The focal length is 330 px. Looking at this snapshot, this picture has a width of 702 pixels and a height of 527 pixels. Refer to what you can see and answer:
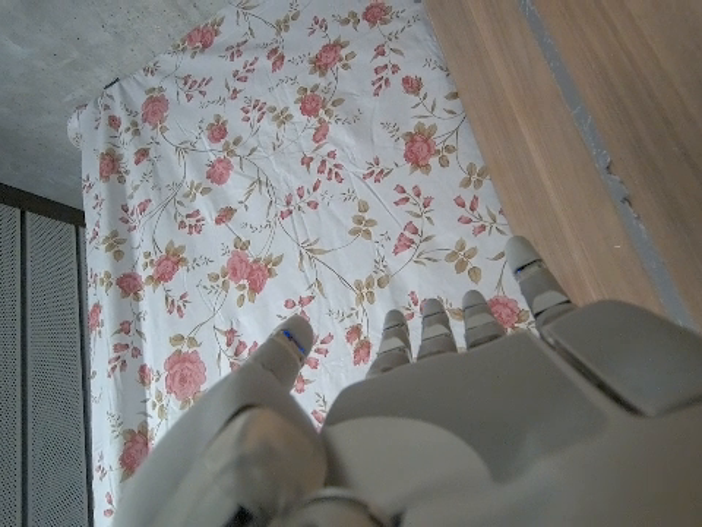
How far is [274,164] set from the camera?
659mm

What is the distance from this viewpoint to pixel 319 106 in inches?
25.90

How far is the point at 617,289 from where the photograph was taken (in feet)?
0.859

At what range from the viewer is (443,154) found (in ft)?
1.831

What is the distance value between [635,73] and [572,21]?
0.066 m

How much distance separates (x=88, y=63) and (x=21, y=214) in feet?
2.311

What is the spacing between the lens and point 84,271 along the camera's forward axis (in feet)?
4.676

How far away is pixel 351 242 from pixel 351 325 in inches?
5.26

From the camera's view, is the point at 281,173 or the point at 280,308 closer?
the point at 280,308

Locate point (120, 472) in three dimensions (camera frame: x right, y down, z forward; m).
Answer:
(-0.413, 0.344, 0.581)

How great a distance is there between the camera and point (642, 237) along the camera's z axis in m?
0.217

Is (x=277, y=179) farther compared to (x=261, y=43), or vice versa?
(x=261, y=43)

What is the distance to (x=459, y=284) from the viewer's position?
0.504 metres

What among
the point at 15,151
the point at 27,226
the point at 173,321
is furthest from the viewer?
the point at 27,226

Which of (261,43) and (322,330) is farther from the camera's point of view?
(261,43)

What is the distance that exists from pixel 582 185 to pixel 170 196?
2.412 feet

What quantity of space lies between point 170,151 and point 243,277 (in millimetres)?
357

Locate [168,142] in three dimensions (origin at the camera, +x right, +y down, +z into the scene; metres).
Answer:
(-0.418, -0.254, 0.759)

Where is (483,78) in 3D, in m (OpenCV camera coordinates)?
(0.170, -0.217, 0.420)

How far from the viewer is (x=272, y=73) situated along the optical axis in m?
0.715

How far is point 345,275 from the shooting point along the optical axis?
561 millimetres

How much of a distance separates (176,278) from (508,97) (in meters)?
0.626

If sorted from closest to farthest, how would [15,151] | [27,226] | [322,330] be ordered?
[322,330]
[15,151]
[27,226]
